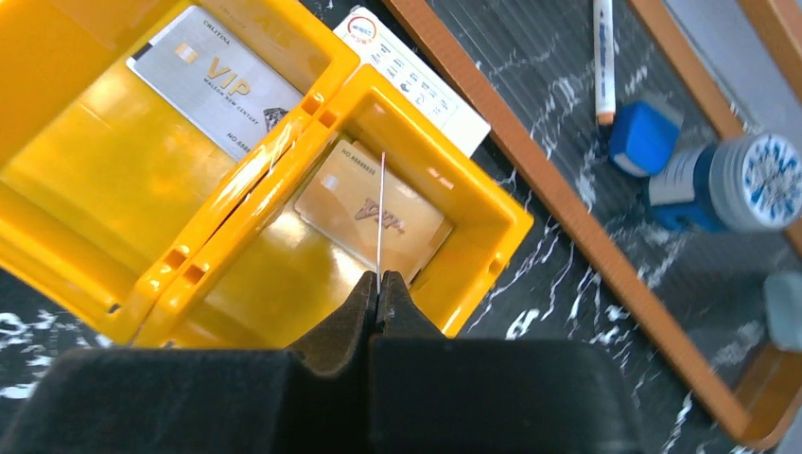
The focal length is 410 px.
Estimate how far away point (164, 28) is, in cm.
23.5
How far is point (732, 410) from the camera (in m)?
0.332
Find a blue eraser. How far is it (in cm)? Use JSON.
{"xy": [647, 125], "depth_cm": 29.4}
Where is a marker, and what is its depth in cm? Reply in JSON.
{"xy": [602, 24], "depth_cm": 29.9}
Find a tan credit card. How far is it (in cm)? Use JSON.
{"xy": [338, 200], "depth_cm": 25.8}
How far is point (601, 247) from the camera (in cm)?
29.9
